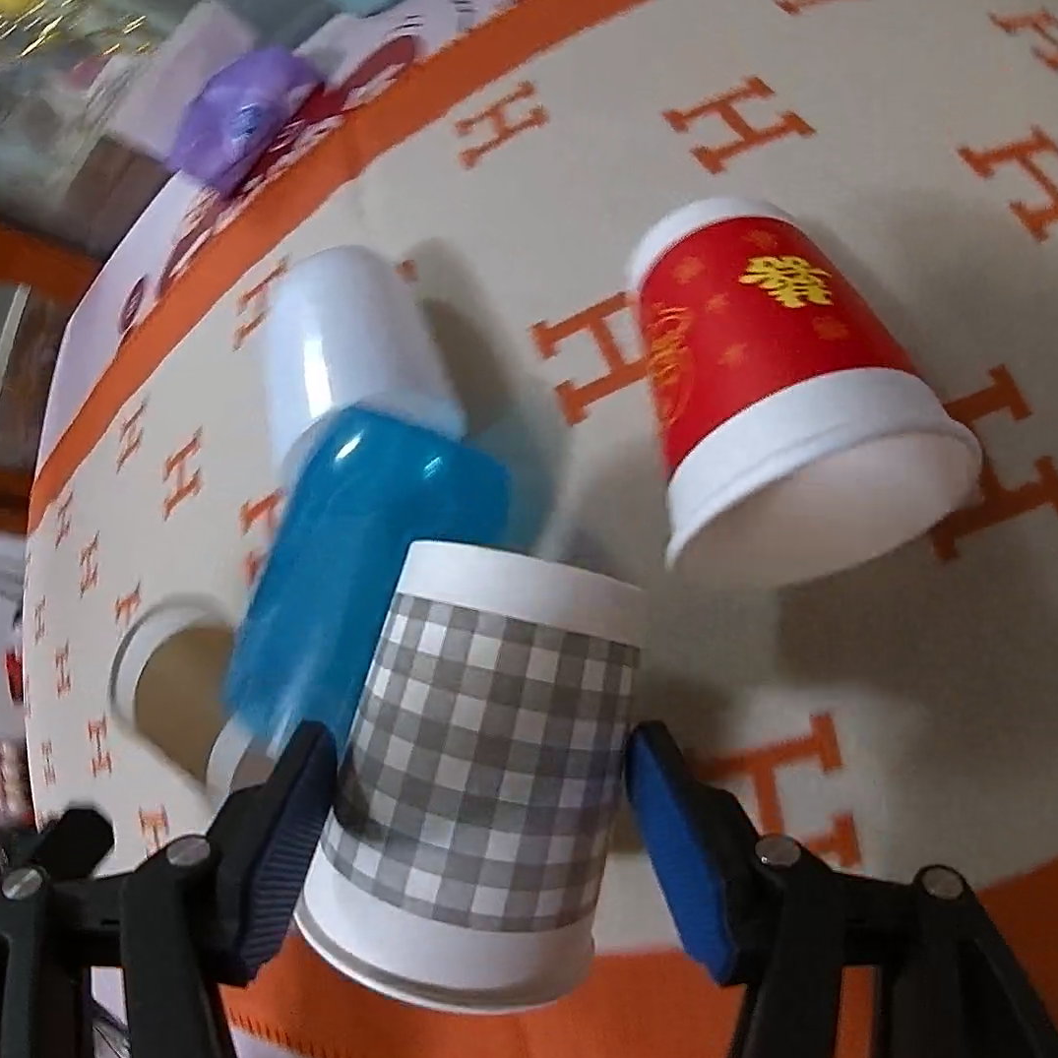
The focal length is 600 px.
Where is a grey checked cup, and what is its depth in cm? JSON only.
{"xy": [480, 775], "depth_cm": 10.3}
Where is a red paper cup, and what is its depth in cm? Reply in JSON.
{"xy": [809, 450], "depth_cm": 8.4}
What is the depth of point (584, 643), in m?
0.109
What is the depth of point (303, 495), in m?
0.170
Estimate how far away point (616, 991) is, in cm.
15.3
